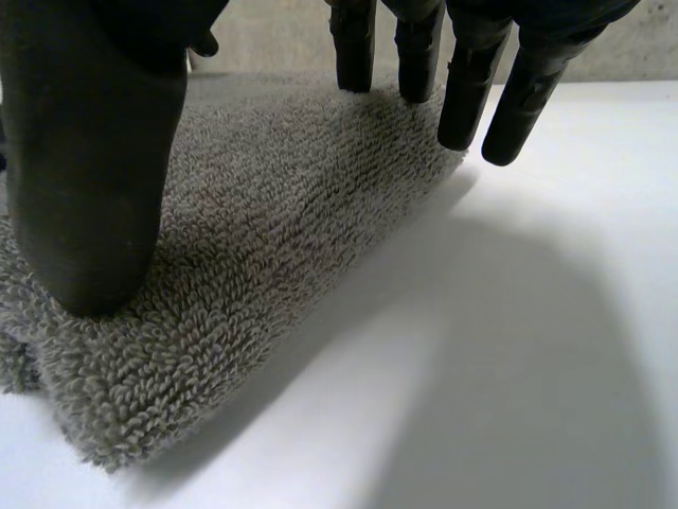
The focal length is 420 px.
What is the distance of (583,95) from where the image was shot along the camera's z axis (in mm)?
488

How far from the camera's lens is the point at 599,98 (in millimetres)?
477

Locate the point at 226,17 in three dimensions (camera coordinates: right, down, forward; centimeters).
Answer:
(-20.5, -43.8, 77.7)

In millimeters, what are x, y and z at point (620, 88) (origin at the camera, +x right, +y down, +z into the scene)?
(336, -191, 487)

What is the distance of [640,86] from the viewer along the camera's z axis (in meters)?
0.48

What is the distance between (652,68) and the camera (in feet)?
1.63

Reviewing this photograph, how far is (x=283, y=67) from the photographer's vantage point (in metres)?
0.76

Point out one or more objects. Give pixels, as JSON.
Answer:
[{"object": "towel", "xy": [255, 234]}]

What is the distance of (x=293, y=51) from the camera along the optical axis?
2.409ft

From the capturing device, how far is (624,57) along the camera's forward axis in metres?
0.50

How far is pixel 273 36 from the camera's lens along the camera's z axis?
29.20 inches
